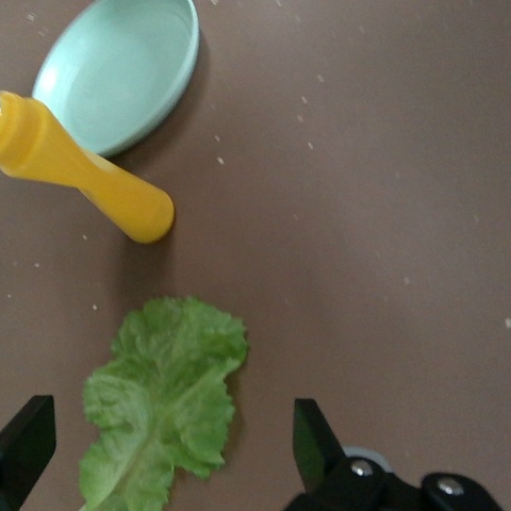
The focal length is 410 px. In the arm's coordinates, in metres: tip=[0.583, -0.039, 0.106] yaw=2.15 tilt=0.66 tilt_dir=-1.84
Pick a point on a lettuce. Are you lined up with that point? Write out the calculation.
Lettuce: pixel (158, 401)
Spot straight below the gripper: (267, 408)
Error right in the picture ≈ -0.074 m
Error up in the picture ≈ 0.005 m
Picture right, in the arm's axes = (cos(yaw), sin(yaw)) = (cos(2.15), sin(2.15)) = (-0.547, 0.837)
Picture up, in the arm's axes = (-sin(yaw), cos(yaw)) = (-0.837, -0.547)
Move = error right * picture right + error up * picture up = -0.074 * (-0.547, 0.837) + 0.005 * (-0.837, -0.547) = (0.036, -0.065) m
Goal = tip + move = (0.583, -0.039) + (0.036, -0.065) = (0.619, -0.104) m
Distance to move = sqrt(0.036^2 + (-0.065)^2) = 0.074 m
Lined up (within 0.02 m)? 0.074 >= 0.02, so no
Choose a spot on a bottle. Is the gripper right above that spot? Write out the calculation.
Bottle: pixel (16, 133)
Spot straight below the gripper: (267, 408)
Error right in the picture ≈ -0.075 m
Error up in the picture ≈ 0.135 m
Picture right, in the arm's axes = (cos(yaw), sin(yaw)) = (cos(2.15), sin(2.15)) = (-0.547, 0.837)
Picture up, in the arm's axes = (-sin(yaw), cos(yaw)) = (-0.837, -0.547)
Move = error right * picture right + error up * picture up = -0.075 * (-0.547, 0.837) + 0.135 * (-0.837, -0.547) = (-0.072, -0.137) m
Goal = tip + move = (0.583, -0.039) + (-0.072, -0.137) = (0.511, -0.176) m
Distance to move = sqrt((-0.072)^2 + (-0.137)^2) = 0.155 m
Lined up (within 0.02 m)? 0.155 >= 0.02, so no
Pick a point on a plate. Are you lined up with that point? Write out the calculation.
Plate: pixel (115, 73)
Spot straight below the gripper: (267, 408)
Error right in the picture ≈ -0.133 m
Error up in the picture ≈ 0.321 m
Picture right, in the arm's axes = (cos(yaw), sin(yaw)) = (cos(2.15), sin(2.15)) = (-0.547, 0.837)
Picture up, in the arm's axes = (-sin(yaw), cos(yaw)) = (-0.837, -0.547)
Move = error right * picture right + error up * picture up = -0.133 * (-0.547, 0.837) + 0.321 * (-0.837, -0.547) = (-0.196, -0.287) m
Goal = tip + move = (0.583, -0.039) + (-0.196, -0.287) = (0.387, -0.326) m
Distance to move = sqrt((-0.196)^2 + (-0.287)^2) = 0.348 m
Lined up (within 0.02 m)? 0.348 >= 0.02, so no
